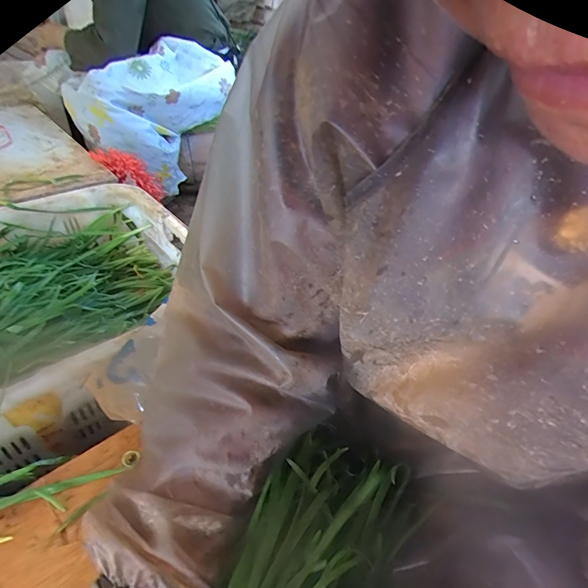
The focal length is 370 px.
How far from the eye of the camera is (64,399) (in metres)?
0.496

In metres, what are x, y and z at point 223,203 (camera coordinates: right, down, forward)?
(-0.050, -0.064, 0.262)

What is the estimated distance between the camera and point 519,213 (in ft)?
0.525

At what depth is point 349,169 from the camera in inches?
6.75

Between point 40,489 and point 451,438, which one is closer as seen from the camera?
point 451,438

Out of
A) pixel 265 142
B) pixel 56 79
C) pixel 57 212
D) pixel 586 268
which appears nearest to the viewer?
pixel 586 268

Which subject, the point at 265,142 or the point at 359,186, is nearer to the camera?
the point at 359,186

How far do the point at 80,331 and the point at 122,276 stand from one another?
0.629 ft

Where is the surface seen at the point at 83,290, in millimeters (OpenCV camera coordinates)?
(-375, -7, 661)

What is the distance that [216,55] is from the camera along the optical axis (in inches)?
56.42

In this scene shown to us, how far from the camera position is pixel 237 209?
0.262 metres

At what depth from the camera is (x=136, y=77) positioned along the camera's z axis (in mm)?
1215

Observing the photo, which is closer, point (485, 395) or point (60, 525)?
point (485, 395)

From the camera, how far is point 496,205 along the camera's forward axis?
0.164 m

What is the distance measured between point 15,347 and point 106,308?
6.12 inches

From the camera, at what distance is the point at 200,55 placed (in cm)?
139.1

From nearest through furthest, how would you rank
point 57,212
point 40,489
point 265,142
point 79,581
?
point 265,142, point 79,581, point 40,489, point 57,212

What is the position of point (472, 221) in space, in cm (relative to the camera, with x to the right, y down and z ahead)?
(8.3, -3.4, 17.3)

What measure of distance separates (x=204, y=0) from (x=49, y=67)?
66.9 centimetres

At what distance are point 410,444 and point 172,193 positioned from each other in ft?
4.385

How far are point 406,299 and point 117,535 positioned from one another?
233mm

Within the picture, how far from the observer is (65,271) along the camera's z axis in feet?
2.312
